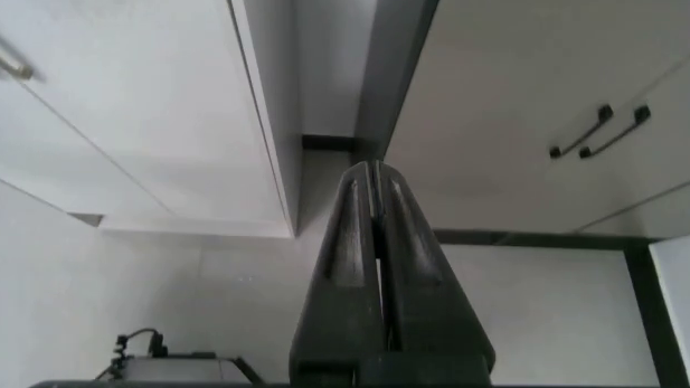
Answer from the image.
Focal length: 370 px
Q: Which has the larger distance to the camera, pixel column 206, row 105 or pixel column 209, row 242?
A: Pixel column 209, row 242.
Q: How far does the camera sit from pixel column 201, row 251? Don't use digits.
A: One hundred three centimetres.
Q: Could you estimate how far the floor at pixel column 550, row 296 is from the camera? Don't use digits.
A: One hundred twelve centimetres.
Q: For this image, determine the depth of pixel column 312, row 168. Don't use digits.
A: One hundred thirteen centimetres.
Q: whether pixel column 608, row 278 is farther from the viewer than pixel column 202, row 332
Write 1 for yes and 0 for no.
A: 1
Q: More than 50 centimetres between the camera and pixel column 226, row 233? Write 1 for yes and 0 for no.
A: 1
